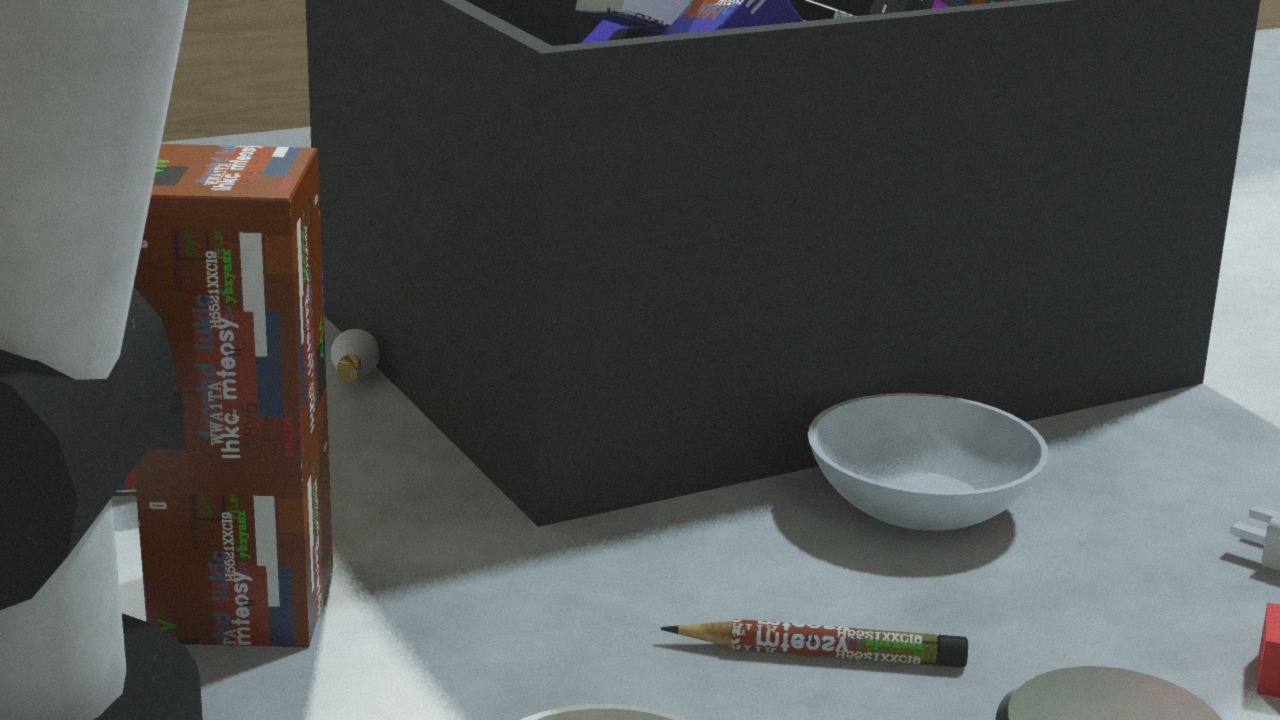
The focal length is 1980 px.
line length the bowl at (926, 458) to the bulb at (354, 354) (cm) = 30
d(the box at (237, 398), the marker at (831, 641)) (cm) = 25
the box at (237, 398) depth estimate (cm) = 76
the bowl at (926, 458) range from camera (cm) = 96
real distance the surface at (21, 103) to the surface at (351, 138) (cm) = 47
the surface at (21, 103) distance from lens (cm) = 58
